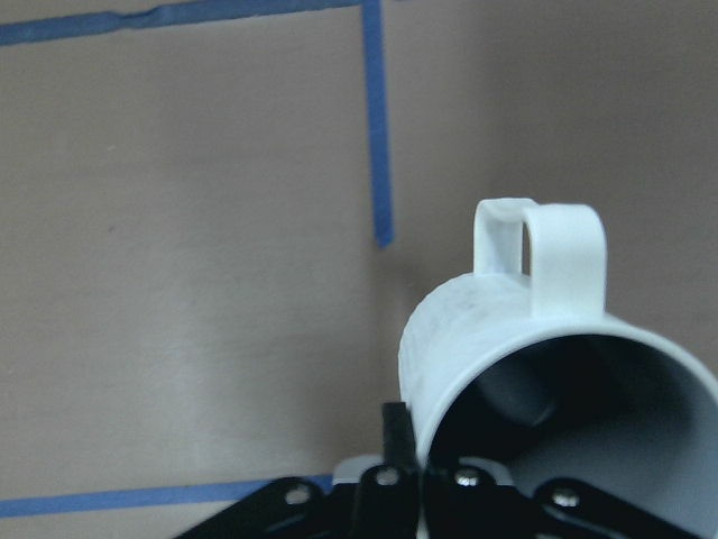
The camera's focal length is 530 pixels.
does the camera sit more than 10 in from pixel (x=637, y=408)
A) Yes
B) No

B)

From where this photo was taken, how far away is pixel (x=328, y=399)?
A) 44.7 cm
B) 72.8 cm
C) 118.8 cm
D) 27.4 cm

D)

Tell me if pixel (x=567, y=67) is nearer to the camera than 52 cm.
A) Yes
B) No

A)

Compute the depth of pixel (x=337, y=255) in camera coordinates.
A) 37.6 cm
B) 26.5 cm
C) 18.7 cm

B)

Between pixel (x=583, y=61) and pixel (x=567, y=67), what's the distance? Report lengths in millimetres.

9 mm

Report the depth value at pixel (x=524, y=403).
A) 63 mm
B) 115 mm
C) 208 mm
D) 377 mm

C)

